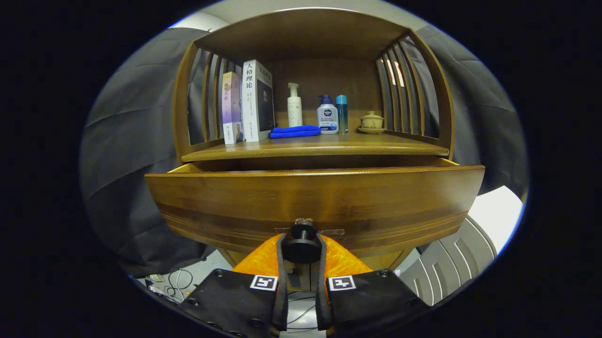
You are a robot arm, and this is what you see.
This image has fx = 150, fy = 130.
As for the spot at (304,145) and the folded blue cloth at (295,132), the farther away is the folded blue cloth at (295,132).
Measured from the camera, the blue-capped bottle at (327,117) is 40.9 centimeters away.
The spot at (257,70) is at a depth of 29.8 centimeters.
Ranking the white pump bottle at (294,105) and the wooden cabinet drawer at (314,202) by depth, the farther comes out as the white pump bottle.
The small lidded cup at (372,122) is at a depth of 40.4 centimeters.
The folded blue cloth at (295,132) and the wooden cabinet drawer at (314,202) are 29.6 centimeters apart.
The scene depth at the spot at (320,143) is 25.4 centimeters.
